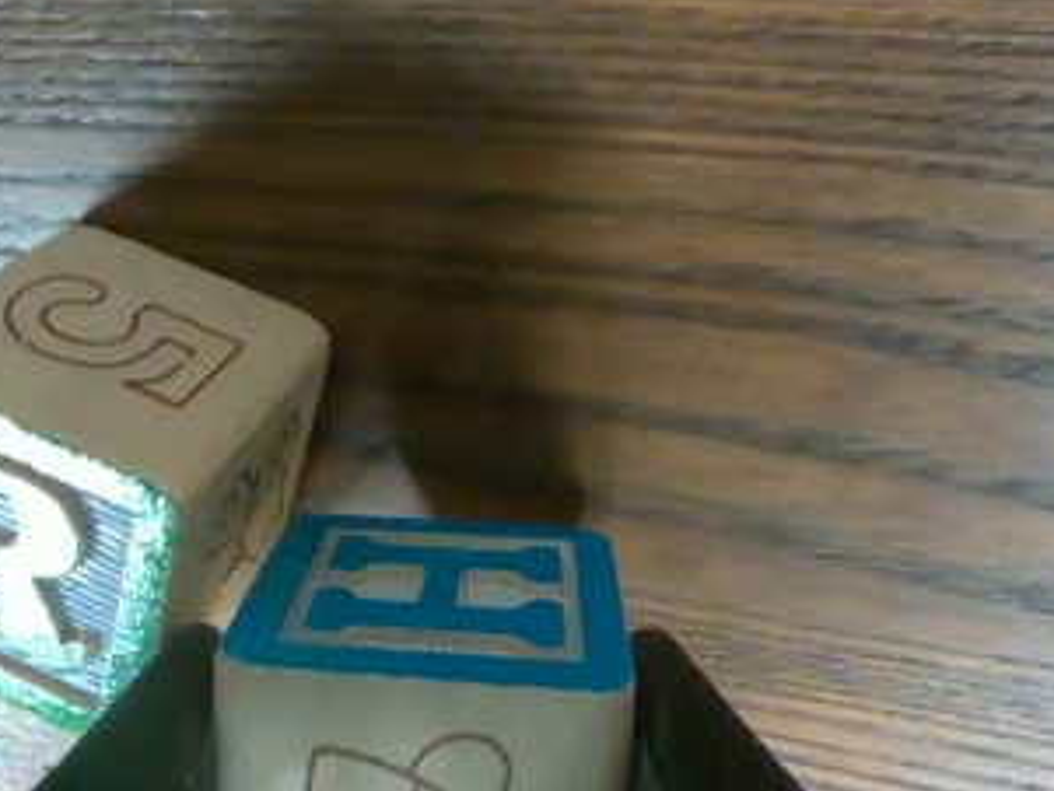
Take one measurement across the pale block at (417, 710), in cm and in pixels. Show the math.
True span: about 2.8 cm
Endpoints: (215, 710), (632, 710)
Apparent span = 632 - 215 = 417 px
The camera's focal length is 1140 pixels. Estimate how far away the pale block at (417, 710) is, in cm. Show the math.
Distance from the camera = focal length * true span / apparent span = 1140 * 2.8 / 417 = 7.7 cm
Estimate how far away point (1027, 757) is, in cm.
10.5
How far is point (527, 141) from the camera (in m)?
0.097
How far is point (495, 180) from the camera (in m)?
0.099
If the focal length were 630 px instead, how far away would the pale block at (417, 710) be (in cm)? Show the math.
Distance from the camera = focal length * true span / apparent span = 630 * 2.8 / 417 = 4.2 cm
